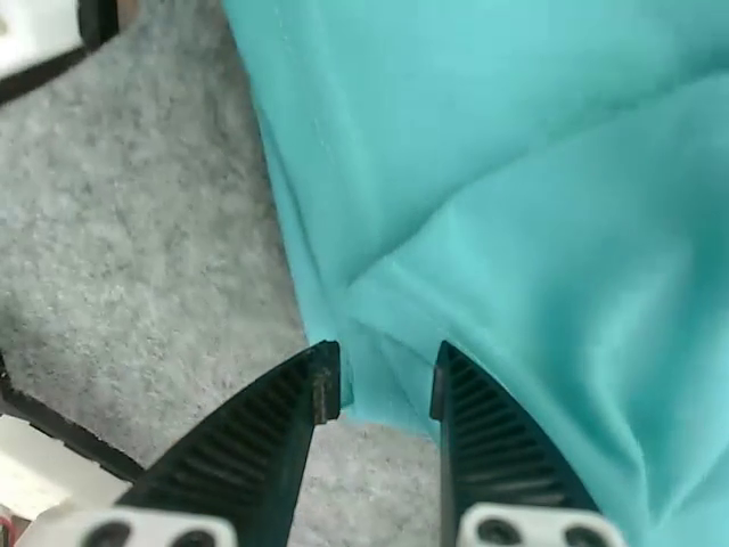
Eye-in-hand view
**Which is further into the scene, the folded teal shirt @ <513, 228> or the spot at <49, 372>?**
the spot at <49, 372>

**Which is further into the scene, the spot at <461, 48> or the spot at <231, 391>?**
the spot at <231, 391>

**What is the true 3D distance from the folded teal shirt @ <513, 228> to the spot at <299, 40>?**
60 mm

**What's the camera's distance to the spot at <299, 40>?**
103 mm

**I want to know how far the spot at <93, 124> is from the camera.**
120 mm

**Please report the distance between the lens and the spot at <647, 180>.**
109 mm

